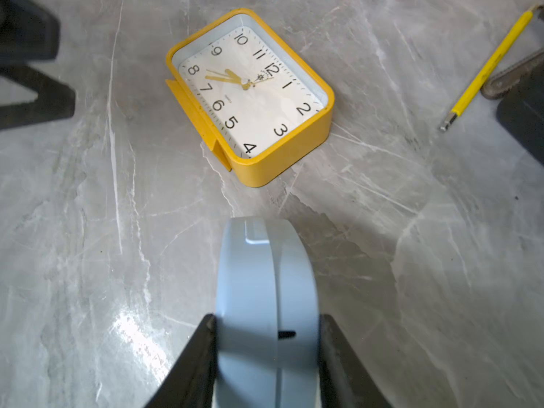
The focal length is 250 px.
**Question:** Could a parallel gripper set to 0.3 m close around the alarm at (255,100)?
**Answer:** yes

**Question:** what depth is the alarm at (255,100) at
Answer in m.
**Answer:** 0.216 m

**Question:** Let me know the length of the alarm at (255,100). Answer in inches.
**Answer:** 6.0 in

